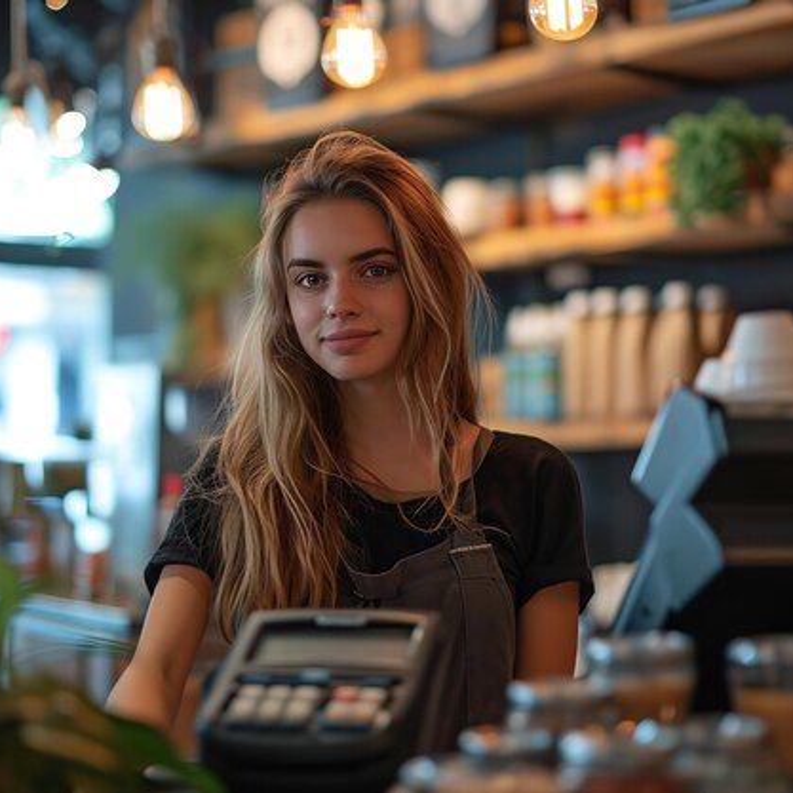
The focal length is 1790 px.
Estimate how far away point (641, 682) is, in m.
1.600
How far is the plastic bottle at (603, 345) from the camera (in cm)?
491.0
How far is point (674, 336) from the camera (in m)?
4.703
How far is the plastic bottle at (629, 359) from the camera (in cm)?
480.9
